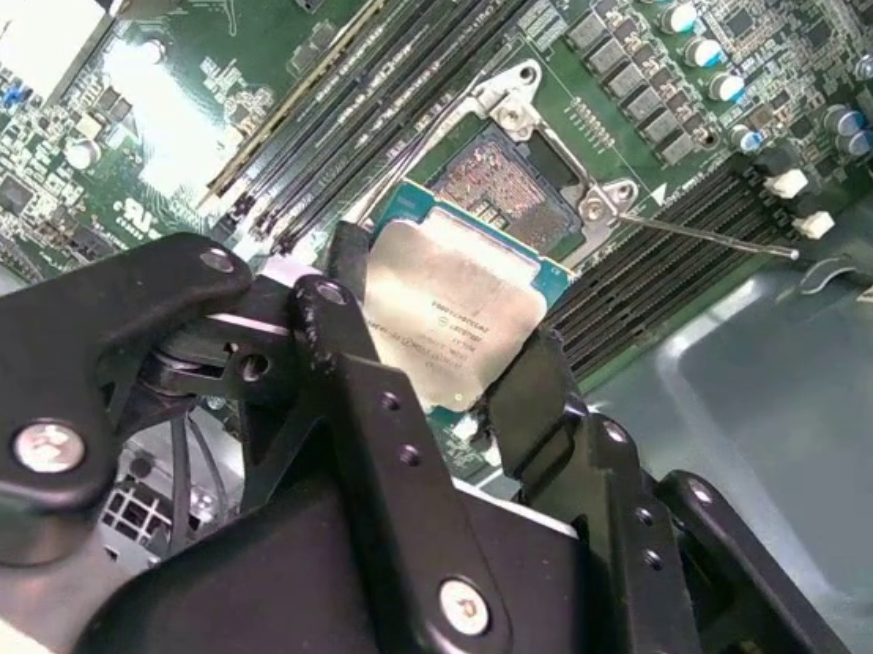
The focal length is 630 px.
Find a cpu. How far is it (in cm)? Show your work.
Position in the image: (462, 319)
Edge pixels: (366, 256), (519, 350)
Size in pixels = √((519 - 366)² + (350 - 256)²) = 180 px
True size ≈ 4.2 cm
Distance from the camera = focal length · true size / size in pixels = 630 · 4.2 / 180 = 14.7 cm
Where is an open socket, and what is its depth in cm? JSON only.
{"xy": [519, 177], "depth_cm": 22.4}
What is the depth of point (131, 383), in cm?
9.1
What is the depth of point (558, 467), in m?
0.117
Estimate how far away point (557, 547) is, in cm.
8.8
